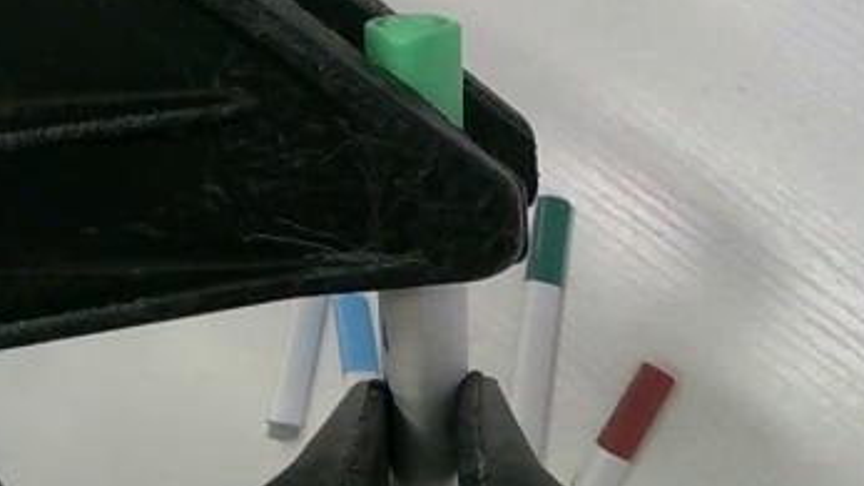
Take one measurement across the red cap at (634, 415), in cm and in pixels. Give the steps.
Real span ≈ 2.9 cm
Endpoints: (613, 452), (660, 370)
Span in pixels = √((660 - 613)² + (452 - 370)²) = 95 px
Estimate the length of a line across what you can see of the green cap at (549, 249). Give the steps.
Real span ≈ 2.8 cm
Endpoints: (545, 280), (556, 199)
Span in pixels = √((556 - 545)² + (280 - 199)²) = 82 px
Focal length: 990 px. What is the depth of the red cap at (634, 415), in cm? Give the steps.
Depth = focal length × real span / span in pixels = 990 × 2.9 / 95 = 30.2 cm
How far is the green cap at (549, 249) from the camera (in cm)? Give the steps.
Depth = focal length × real span / span in pixels = 990 × 2.8 / 82 = 33.8 cm
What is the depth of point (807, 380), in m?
0.292
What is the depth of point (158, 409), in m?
0.399
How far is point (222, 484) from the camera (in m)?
0.377
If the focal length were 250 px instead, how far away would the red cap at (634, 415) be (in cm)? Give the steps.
Depth = focal length × real span / span in pixels = 250 × 2.9 / 95 = 7.6 cm
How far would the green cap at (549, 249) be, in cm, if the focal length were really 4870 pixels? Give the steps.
Depth = focal length × real span / span in pixels = 4870 × 2.8 / 82 = 166.3 cm
